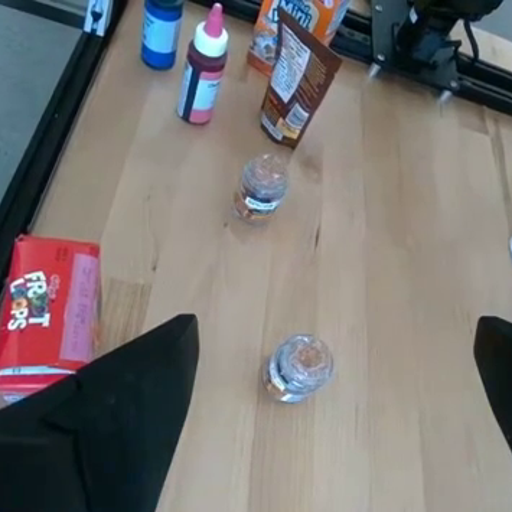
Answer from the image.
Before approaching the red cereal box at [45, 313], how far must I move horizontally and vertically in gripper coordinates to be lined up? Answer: 12.7 centimeters to the left, 4.4 centimeters down
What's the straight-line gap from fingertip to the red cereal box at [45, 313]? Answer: roughly 16.5 centimeters
